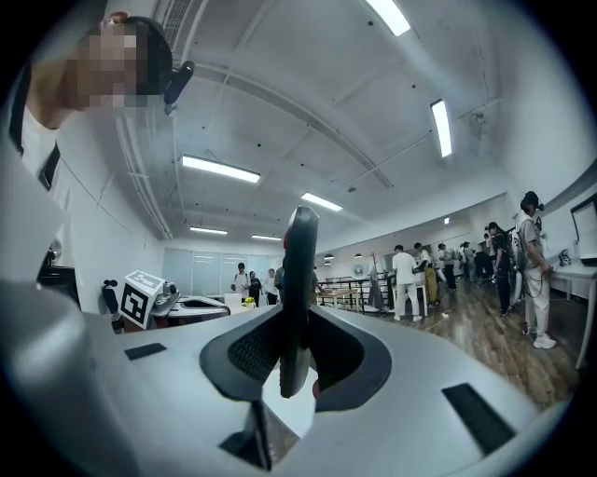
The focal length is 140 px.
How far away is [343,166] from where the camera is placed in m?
3.050

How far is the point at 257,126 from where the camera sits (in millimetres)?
2045

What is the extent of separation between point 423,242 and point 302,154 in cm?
596.2

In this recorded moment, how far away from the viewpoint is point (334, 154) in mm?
2709

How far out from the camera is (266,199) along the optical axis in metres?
4.488

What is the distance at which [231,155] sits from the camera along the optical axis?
2604 millimetres

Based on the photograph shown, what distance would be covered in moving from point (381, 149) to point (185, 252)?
7132mm

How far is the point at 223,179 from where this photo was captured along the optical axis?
332.1 cm

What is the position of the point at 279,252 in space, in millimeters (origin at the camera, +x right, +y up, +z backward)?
(-901, -740, -7115)

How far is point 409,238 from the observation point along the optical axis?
5323 millimetres

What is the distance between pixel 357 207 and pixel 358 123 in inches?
108.93

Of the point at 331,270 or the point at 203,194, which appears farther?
the point at 331,270

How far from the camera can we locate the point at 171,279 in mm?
4239

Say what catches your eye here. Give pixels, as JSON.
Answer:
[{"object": "remote", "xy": [298, 279]}]

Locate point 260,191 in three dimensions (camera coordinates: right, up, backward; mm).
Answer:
(-1078, 1399, -3997)

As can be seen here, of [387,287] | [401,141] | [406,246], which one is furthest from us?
[406,246]

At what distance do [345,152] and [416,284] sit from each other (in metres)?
3.378

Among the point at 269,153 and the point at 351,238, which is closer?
the point at 269,153
